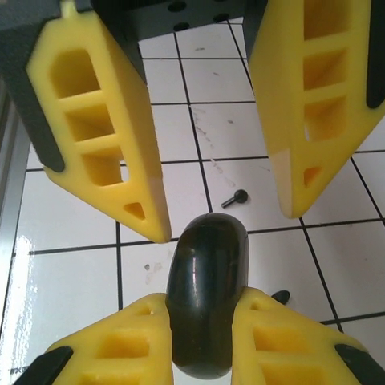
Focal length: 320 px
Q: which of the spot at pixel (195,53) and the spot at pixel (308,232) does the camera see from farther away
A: spot at pixel (195,53)
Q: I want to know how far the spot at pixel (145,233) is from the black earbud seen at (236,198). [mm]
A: 266
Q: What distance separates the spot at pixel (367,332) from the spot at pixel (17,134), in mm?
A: 434
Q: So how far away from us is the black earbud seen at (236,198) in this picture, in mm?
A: 351
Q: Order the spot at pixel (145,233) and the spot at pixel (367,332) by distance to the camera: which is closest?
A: spot at pixel (145,233)
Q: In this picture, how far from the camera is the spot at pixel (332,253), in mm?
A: 335
